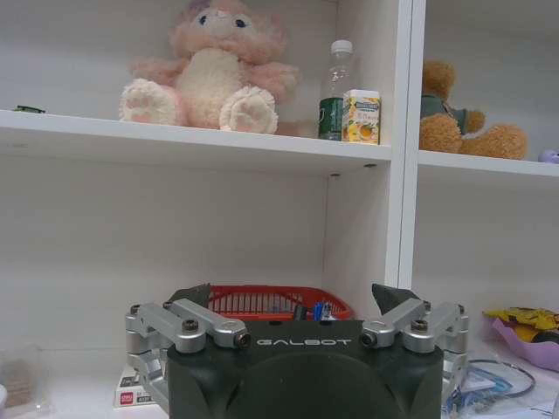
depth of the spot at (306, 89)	65 cm
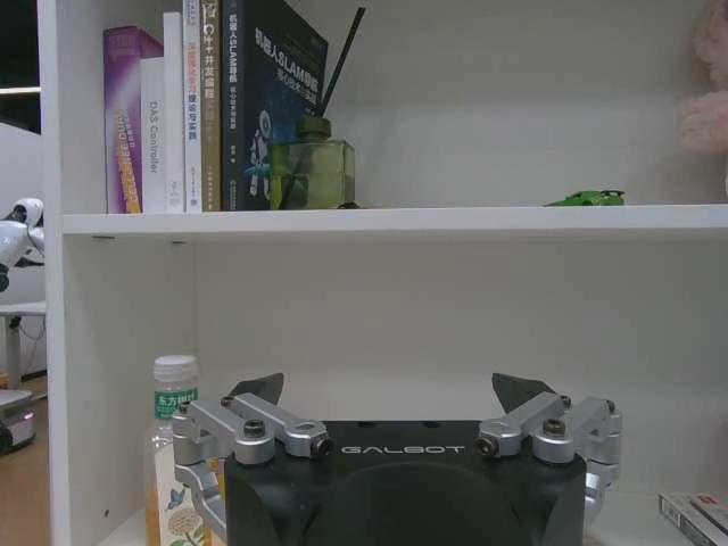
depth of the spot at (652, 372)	57 cm
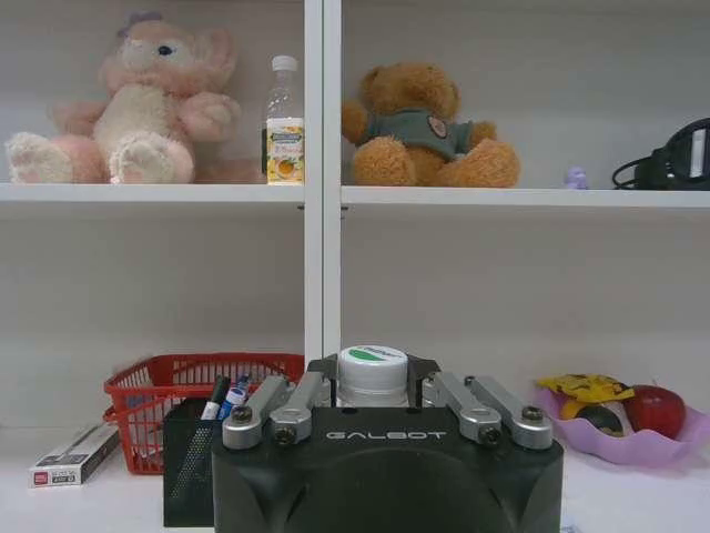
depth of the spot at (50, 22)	65 cm
